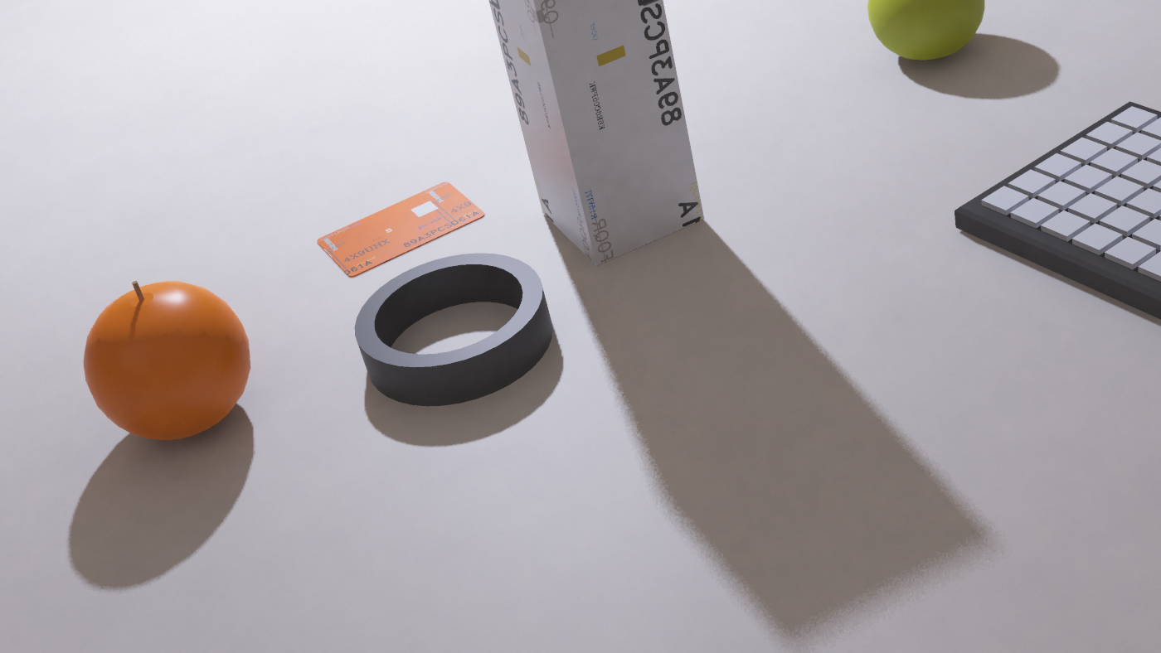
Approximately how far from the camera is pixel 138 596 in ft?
2.40

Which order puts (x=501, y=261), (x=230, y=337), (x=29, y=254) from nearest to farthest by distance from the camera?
(x=230, y=337)
(x=501, y=261)
(x=29, y=254)

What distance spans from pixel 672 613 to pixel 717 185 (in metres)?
0.32

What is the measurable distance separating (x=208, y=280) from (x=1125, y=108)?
510mm

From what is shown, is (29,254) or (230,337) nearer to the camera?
(230,337)

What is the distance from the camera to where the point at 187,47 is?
4.032ft

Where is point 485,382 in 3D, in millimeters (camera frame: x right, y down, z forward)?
(-46, 27, 797)

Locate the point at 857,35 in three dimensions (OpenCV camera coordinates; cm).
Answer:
(17.2, -18.0, 102.8)

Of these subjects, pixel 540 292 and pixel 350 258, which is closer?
pixel 540 292

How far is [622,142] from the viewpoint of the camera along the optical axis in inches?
33.26

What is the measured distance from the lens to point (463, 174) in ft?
3.23

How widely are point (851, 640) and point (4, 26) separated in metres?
0.98

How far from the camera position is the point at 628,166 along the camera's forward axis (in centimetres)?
85.3

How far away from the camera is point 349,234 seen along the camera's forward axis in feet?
3.13

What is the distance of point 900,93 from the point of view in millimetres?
958

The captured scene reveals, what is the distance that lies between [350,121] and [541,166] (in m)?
0.23

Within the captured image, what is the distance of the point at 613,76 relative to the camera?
825mm

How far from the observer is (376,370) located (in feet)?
2.66

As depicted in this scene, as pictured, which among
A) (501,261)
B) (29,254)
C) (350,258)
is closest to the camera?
(501,261)

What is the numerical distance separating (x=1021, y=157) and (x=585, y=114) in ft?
0.77

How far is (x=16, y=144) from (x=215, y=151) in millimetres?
170

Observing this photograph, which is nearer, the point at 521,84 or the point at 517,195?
the point at 521,84

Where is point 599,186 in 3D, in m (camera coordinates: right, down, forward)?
(0.010, -0.072, 0.851)
